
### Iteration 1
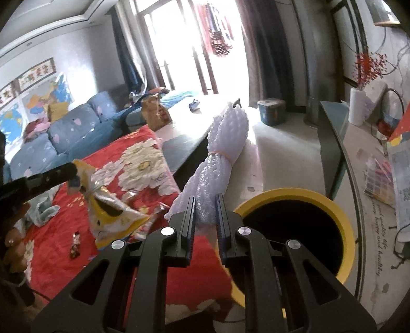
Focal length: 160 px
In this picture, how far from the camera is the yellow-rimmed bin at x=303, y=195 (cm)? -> 30.2
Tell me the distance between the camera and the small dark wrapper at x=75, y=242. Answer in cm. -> 24.6
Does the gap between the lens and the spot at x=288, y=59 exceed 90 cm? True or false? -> true

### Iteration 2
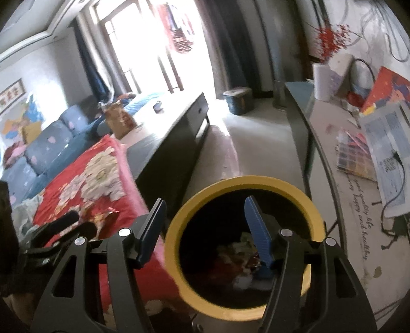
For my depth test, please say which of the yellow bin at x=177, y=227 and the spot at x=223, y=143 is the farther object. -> spot at x=223, y=143
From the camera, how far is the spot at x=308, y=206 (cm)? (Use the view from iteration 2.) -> 23.2
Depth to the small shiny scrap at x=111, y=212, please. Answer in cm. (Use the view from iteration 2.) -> 26.1
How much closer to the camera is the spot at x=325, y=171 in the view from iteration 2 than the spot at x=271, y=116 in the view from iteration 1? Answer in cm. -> 117.7
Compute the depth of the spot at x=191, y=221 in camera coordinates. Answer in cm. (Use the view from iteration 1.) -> 8.9
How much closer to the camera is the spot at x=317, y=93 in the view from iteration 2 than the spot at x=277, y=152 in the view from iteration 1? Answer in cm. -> 63.6
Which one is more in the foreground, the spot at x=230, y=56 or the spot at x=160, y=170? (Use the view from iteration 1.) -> spot at x=160, y=170
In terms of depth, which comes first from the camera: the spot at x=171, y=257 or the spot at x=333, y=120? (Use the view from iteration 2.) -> spot at x=171, y=257
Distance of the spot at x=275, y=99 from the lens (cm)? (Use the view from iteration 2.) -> 155.0
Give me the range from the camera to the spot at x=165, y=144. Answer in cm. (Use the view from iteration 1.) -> 87.5
